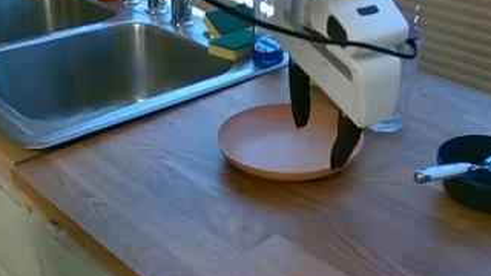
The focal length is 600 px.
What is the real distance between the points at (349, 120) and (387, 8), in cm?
11.8
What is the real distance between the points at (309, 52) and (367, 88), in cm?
11.1
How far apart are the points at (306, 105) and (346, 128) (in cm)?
10.8
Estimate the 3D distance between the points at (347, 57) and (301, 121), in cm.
19.0
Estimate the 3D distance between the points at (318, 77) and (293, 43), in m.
0.06
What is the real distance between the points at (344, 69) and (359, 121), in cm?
5.3
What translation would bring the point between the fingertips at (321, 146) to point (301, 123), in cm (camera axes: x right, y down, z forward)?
-2.3, -2.9, 2.0
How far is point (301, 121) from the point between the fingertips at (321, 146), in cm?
4.2
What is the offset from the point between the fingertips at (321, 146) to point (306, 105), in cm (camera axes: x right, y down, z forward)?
-1.8, -4.9, 0.5
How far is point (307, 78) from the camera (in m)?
0.69
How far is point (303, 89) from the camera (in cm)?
69.9
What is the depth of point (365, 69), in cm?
53.9
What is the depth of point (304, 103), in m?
0.71
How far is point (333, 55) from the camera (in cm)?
59.3
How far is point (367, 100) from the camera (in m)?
0.55
